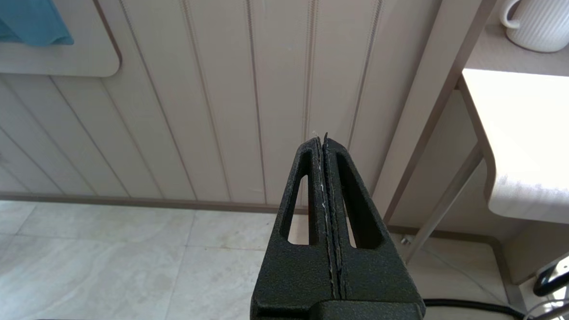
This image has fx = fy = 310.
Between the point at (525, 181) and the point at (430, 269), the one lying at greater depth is the point at (430, 269).
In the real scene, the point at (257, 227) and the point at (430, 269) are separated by 57 cm, point to point.
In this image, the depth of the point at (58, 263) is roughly 105 cm.
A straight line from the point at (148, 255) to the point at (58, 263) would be 30 cm long.
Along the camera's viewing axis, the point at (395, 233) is 108 cm out.
